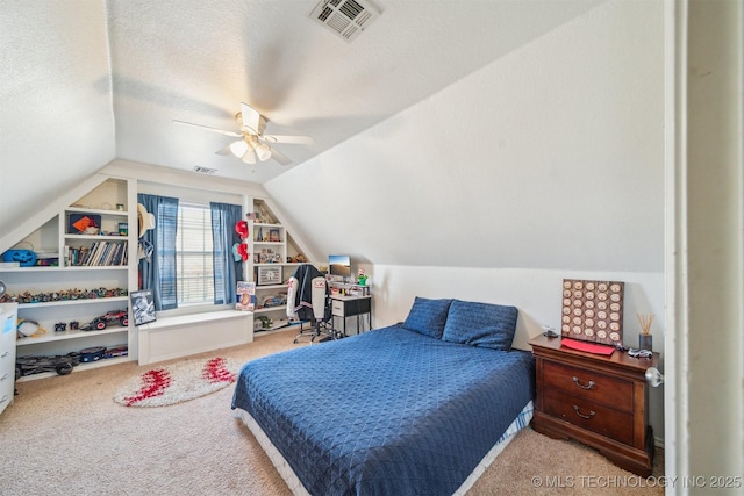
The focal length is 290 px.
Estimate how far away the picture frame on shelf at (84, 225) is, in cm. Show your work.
Edges: (67, 223), (100, 224)
Physical size ≈ 39.4 cm
Size in the image = √((100 − 67)² + (224 − 223)²) = 33 px
Depth = focal length × physical size / size in the image = 290 × 39.4 / 33 = 346.2 cm
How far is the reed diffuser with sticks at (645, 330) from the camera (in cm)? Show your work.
Edges: (645, 314), (645, 349)
Physical size ≈ 25.9 cm
Size in the image = 349 − 314 = 35 px
Depth = focal length × physical size / size in the image = 290 × 25.9 / 35 = 214.6 cm
